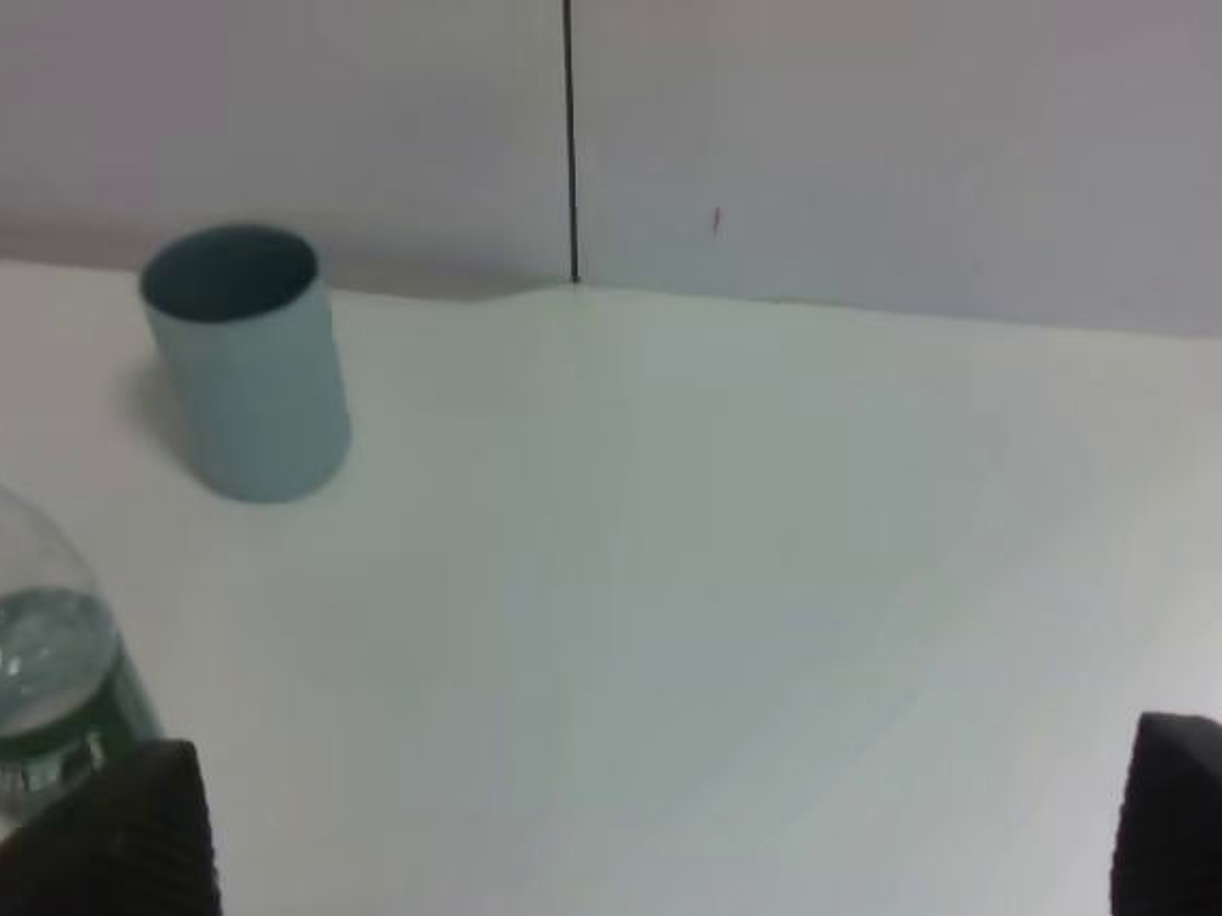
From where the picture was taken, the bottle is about 40.9 cm away.
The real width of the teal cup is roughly 6.4 cm.
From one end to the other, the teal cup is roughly 11.7 cm.
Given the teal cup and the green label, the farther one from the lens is the teal cup.
